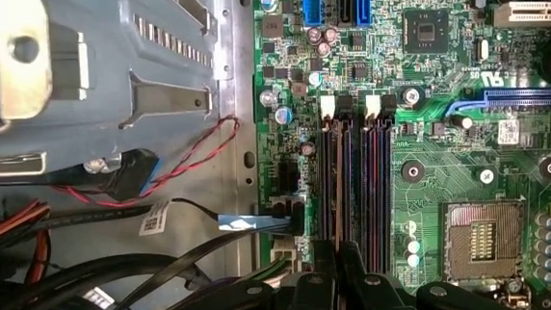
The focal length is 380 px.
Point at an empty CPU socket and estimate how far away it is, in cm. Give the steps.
Position in the image: (482, 238)
Edges: (445, 240), (520, 240)
Size in the image = 520 − 445 = 75 px
True size ≈ 4.1 cm
Distance from the camera = focal length × true size / size in the image = 380 × 4.1 / 75 = 20.8 cm
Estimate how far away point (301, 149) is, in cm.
19.2
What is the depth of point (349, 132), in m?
0.188
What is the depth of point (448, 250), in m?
0.201
